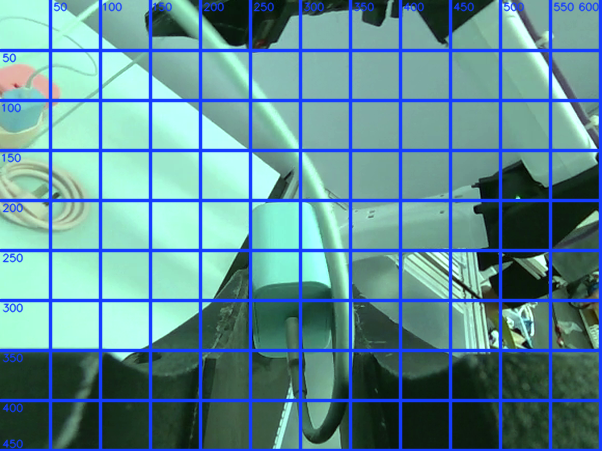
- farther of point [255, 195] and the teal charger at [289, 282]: point [255, 195]
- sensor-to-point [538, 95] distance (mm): 368
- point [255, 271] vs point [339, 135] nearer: point [255, 271]
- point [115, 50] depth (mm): 723
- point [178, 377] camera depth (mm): 34
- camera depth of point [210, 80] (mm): 779
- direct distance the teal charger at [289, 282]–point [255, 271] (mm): 15
